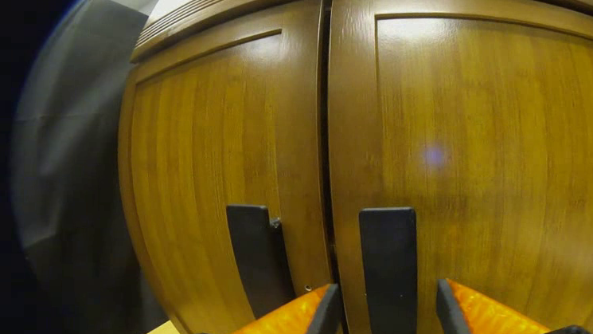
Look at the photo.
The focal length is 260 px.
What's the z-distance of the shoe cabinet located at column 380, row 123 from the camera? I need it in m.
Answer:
0.159 m
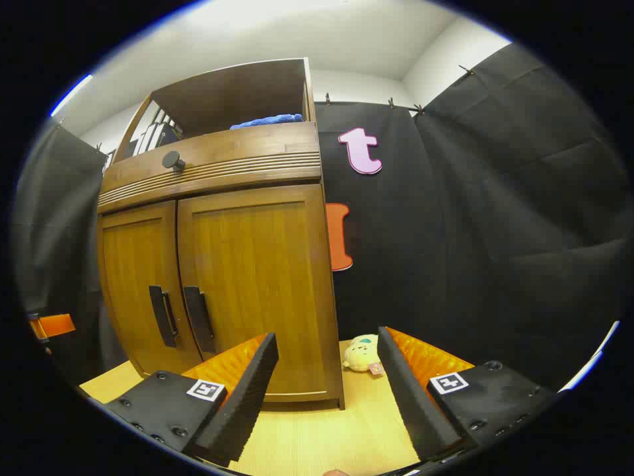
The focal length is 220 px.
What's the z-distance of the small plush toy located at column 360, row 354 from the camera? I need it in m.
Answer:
0.647 m
